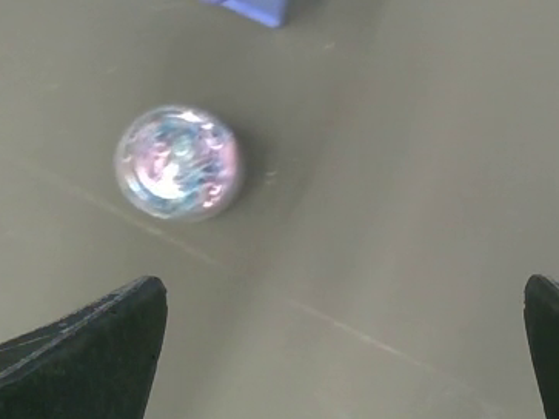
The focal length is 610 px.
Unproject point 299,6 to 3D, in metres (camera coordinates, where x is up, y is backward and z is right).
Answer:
(0.121, -0.360, 0.012)

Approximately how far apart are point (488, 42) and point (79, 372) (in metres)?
0.33

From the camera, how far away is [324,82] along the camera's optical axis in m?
0.36

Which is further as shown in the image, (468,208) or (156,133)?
(468,208)

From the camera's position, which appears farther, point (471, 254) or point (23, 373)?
point (471, 254)

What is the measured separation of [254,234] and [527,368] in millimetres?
186

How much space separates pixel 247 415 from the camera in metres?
0.36

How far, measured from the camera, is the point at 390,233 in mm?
358

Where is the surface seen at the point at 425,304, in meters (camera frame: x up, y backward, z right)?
(-0.057, -0.357, 0.089)

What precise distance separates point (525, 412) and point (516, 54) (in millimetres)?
222

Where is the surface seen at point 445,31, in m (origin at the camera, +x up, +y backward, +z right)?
(0.109, -0.358, 0.102)

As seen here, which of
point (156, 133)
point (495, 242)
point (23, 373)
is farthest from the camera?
point (495, 242)

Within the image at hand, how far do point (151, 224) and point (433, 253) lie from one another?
0.17 m

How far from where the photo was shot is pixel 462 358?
0.36 meters

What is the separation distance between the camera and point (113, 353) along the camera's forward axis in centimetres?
12.2

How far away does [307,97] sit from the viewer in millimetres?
359

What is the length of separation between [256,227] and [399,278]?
3.57 inches

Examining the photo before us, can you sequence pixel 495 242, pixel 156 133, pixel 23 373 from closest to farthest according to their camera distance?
pixel 23 373 → pixel 156 133 → pixel 495 242

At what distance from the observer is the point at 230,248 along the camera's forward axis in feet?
1.18

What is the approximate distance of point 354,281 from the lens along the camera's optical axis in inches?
14.11

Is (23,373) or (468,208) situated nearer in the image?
(23,373)

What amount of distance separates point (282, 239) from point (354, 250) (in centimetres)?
4.3

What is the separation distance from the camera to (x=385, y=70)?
359 mm
